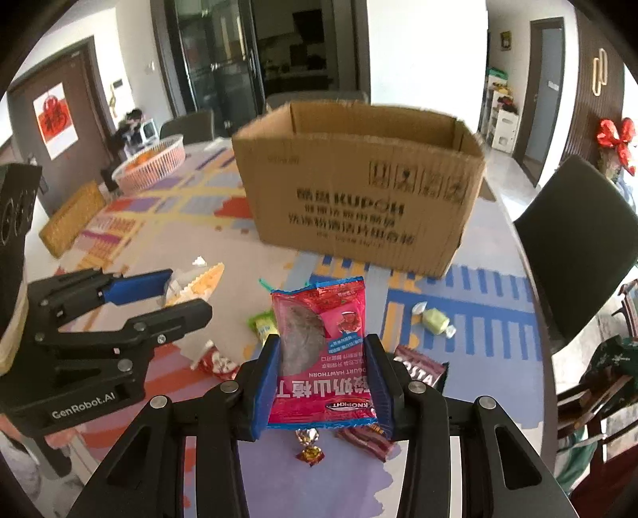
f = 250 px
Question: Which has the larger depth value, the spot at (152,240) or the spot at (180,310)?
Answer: the spot at (152,240)

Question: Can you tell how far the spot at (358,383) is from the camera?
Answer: 9.9 centimetres

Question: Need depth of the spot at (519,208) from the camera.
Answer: 154.8 centimetres

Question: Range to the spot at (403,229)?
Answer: 22.0 centimetres

